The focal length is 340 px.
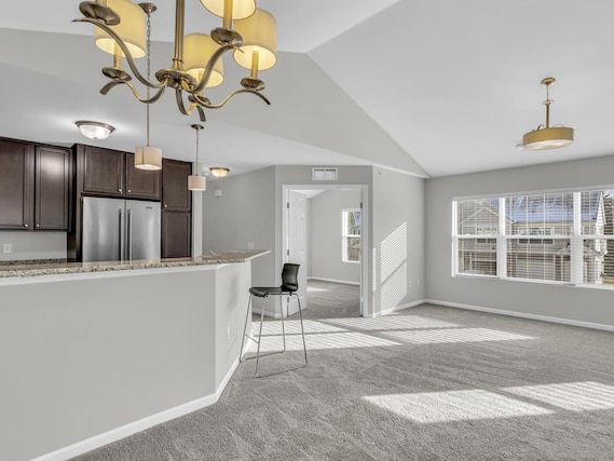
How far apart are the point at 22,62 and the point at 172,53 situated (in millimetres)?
1024

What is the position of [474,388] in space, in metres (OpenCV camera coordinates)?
(1.49, 1.40, 2.99)

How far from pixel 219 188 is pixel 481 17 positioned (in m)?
5.08

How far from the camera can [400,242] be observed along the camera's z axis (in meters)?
6.11

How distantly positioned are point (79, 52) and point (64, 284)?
1.68 m

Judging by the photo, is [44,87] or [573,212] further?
[573,212]

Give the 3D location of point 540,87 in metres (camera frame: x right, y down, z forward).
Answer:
(2.47, -1.51, 3.53)

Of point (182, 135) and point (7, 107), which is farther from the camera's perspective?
point (182, 135)

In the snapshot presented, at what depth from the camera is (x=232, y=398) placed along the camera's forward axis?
9.38 feet

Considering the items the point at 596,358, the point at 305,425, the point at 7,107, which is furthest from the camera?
the point at 596,358

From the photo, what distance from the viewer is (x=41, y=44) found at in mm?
2440

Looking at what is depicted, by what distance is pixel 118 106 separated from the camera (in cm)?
304

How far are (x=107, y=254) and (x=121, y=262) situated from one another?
7.54ft

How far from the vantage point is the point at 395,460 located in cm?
205

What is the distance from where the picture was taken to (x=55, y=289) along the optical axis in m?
2.10

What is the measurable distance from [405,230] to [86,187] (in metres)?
4.89

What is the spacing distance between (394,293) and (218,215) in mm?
3617

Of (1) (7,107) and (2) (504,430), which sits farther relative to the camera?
(1) (7,107)

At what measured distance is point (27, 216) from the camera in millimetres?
4039

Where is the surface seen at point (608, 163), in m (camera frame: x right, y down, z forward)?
(4.29, -0.95, 4.71)

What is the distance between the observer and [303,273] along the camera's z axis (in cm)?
625

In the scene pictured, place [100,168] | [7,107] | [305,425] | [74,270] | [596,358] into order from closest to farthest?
[74,270] < [305,425] < [7,107] < [596,358] < [100,168]

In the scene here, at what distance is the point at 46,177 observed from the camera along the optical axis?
4189mm
